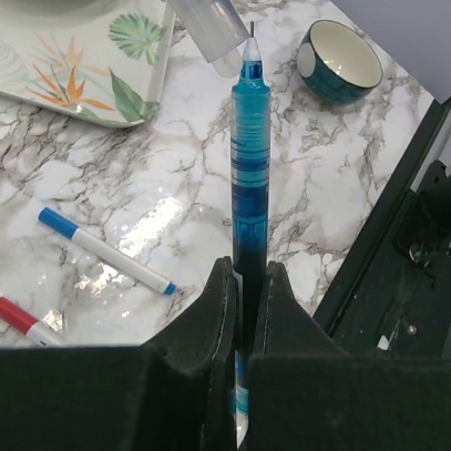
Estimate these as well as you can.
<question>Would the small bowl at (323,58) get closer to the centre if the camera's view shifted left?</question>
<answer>no</answer>
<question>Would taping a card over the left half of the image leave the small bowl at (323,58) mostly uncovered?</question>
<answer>yes</answer>
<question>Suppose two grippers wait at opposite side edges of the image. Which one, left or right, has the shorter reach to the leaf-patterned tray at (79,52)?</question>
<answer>left</answer>
